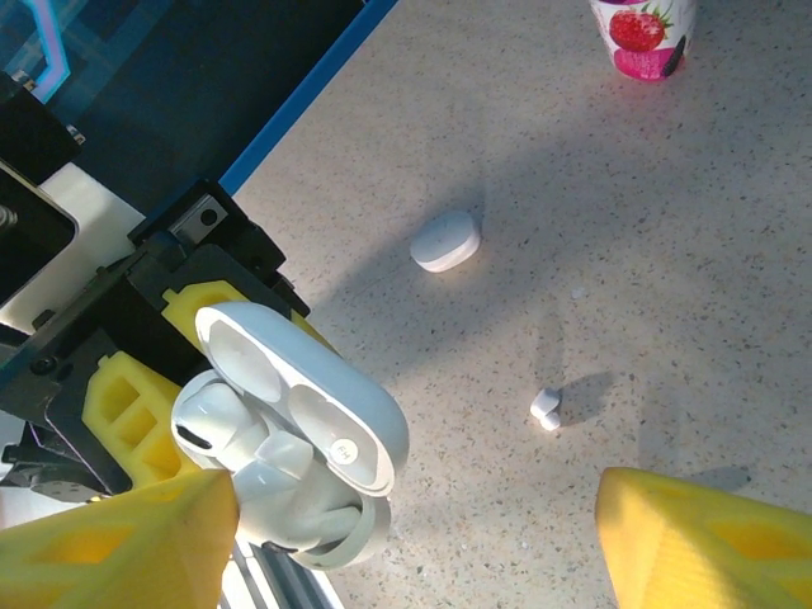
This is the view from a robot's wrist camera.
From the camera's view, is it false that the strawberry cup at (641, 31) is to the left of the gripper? Yes.
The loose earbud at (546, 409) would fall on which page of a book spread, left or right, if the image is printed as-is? Right.
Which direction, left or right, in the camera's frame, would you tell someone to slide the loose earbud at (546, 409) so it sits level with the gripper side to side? Left.
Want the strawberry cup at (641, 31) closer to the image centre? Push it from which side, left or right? Right.
